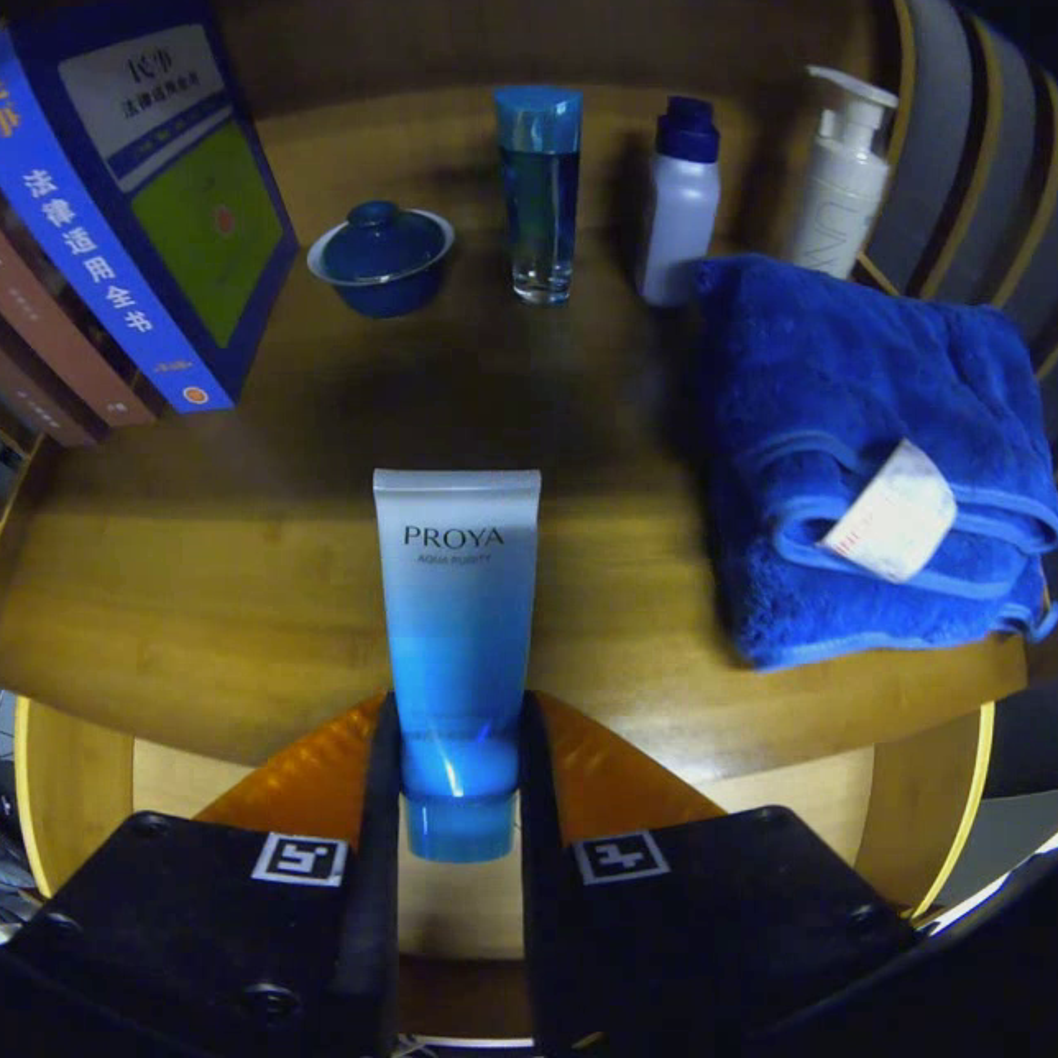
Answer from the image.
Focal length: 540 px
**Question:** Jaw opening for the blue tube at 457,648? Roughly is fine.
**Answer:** Approximately 32 millimetres

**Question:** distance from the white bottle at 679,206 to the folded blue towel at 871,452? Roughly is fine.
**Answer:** Approximately 153 millimetres

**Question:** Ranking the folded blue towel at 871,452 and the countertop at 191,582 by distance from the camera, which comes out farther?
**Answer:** The countertop

